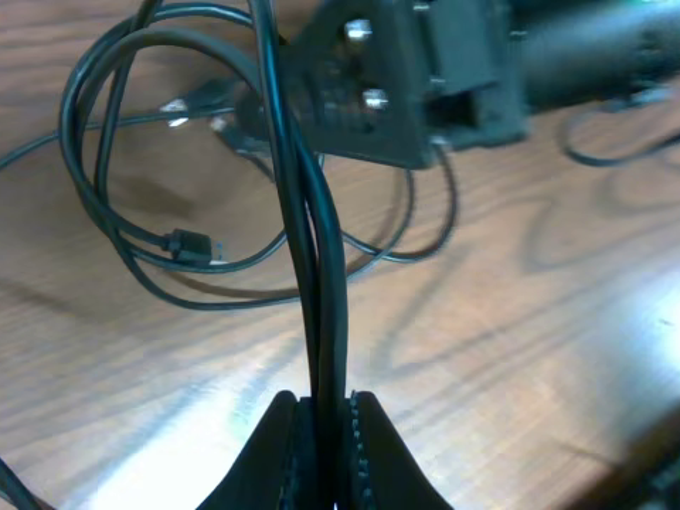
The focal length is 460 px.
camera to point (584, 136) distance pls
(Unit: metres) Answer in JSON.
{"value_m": 0.378}
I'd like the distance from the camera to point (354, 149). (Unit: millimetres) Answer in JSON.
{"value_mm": 150}
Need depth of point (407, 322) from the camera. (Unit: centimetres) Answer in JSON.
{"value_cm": 30.5}
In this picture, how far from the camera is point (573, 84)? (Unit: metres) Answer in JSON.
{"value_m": 0.151}
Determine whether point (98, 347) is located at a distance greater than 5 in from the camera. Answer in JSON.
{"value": true}
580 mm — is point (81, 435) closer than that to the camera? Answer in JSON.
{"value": true}
